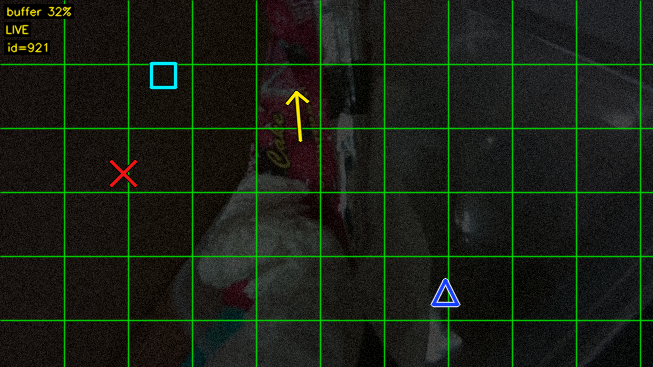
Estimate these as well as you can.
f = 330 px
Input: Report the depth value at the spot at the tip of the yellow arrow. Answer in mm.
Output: 103 mm
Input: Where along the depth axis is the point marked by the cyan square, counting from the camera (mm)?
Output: 214 mm
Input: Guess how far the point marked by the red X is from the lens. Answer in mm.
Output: 238 mm
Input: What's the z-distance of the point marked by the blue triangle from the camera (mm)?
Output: 252 mm
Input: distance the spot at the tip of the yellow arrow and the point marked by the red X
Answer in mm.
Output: 193 mm
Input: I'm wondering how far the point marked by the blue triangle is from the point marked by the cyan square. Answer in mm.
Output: 252 mm
